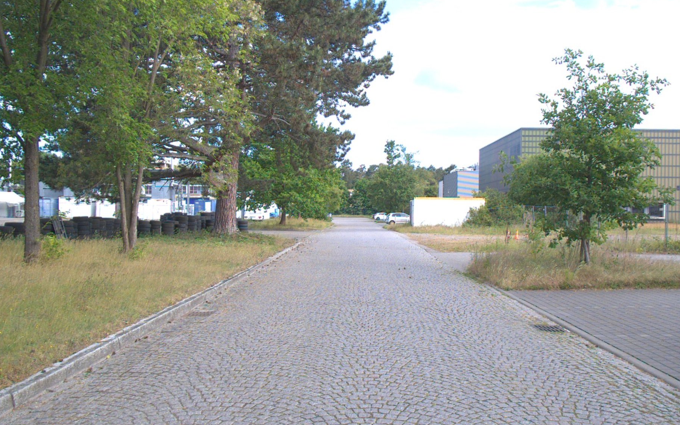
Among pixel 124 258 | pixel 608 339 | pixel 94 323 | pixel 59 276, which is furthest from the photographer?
pixel 124 258

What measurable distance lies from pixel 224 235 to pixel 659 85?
18.8 metres

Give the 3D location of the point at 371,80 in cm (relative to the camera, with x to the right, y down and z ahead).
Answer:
(146, -587, 2842)

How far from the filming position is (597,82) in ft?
48.2

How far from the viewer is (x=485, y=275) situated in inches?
595

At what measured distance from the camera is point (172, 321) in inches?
363

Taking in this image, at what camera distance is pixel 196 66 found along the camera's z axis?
14.9 m

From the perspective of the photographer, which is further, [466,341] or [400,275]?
[400,275]

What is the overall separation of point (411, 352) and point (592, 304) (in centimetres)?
612

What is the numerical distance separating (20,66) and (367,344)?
9444 mm

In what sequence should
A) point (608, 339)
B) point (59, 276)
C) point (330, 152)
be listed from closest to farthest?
point (608, 339)
point (59, 276)
point (330, 152)

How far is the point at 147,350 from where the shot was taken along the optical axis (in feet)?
24.0

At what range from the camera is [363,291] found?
12.4 meters

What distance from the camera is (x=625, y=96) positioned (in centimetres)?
1471

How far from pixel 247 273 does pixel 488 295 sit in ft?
20.9

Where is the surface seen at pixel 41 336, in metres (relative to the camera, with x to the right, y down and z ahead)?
(-3.24, 1.28, 6.69)

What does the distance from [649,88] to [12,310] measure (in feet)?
45.5

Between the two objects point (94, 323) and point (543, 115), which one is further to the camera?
point (543, 115)

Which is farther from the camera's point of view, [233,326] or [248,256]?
[248,256]

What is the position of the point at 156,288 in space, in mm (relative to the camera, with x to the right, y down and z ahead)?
(-3238, 1271, 10786)

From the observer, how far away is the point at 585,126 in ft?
47.3

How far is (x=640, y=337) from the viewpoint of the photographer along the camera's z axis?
838cm

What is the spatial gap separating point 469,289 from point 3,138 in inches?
399
